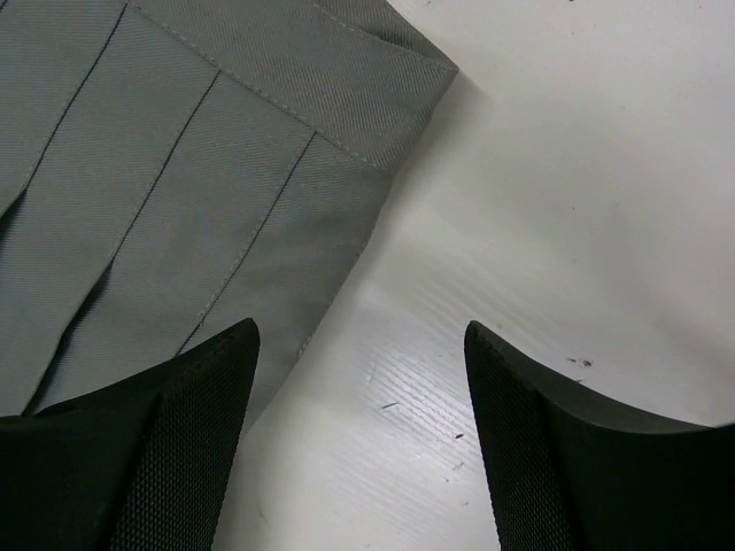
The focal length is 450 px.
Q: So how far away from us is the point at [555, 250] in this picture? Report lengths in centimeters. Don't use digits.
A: eighteen centimetres
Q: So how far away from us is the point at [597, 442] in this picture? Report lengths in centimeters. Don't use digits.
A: six centimetres
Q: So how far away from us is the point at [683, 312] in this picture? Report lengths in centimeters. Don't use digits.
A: nineteen centimetres
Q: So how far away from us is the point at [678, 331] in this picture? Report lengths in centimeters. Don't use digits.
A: nineteen centimetres
